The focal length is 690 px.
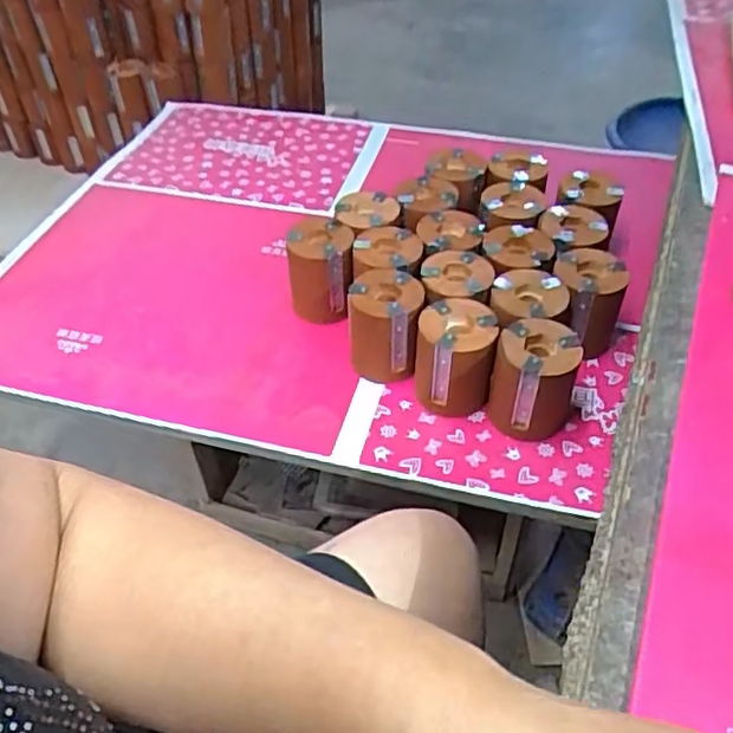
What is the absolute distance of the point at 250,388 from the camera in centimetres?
77.5

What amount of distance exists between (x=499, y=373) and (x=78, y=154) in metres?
1.392

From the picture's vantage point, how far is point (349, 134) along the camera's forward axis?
3.904 feet

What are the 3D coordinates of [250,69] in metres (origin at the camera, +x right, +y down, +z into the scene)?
(-0.268, -0.683, 1.595)

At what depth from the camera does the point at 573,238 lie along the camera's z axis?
2.717 ft

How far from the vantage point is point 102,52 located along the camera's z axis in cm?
145.6

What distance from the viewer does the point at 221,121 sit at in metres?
1.181

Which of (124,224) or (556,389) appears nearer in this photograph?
(556,389)

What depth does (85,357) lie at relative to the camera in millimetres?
808

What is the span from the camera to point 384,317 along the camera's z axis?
2.328ft

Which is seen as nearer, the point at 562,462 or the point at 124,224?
the point at 562,462

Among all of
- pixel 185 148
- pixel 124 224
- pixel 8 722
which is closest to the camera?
pixel 8 722

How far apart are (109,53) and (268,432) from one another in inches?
44.46

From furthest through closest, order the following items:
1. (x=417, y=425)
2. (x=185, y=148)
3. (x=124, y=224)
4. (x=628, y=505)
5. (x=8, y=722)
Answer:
(x=185, y=148) > (x=124, y=224) > (x=417, y=425) > (x=628, y=505) > (x=8, y=722)

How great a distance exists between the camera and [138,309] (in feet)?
2.887

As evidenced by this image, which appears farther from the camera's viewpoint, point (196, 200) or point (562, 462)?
point (196, 200)

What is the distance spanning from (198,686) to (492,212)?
28.35 inches

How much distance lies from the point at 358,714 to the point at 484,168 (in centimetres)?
82.3

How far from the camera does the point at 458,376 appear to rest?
27.35 inches

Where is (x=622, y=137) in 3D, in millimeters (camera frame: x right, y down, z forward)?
(570, -510, 1546)

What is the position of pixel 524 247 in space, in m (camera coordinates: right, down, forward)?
(0.181, -0.137, 0.798)

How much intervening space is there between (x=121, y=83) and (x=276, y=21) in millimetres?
374

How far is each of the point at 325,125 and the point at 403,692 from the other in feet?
3.686
